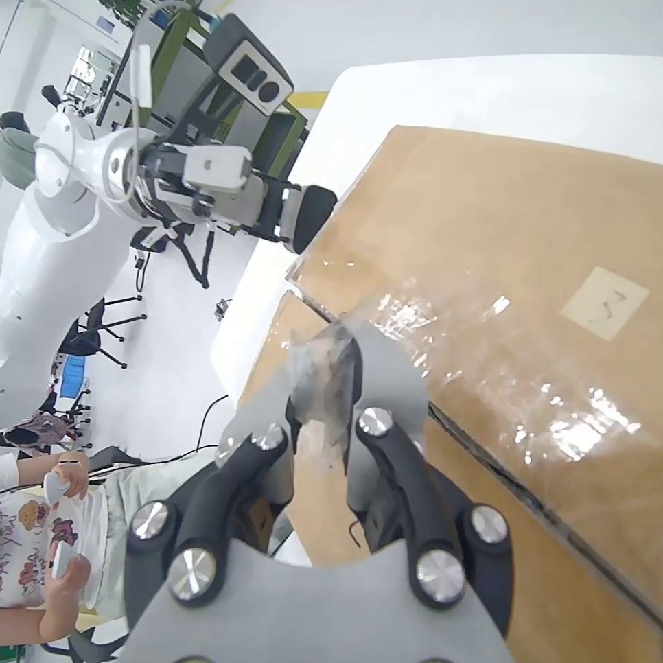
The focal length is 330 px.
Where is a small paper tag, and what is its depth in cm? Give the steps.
Location: (605, 303)
Opposite edges: (584, 328), (624, 278)
Size in pixels = sqrt((624 - 584)**2 + (328 - 278)**2) = 64 px
Actual size ~ 2.1 cm
Depth = focal length * actual size / size in pixels = 330 * 2.1 / 64 = 10.8 cm
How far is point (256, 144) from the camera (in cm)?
168.5
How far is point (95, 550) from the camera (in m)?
0.77
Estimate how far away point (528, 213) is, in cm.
13.1
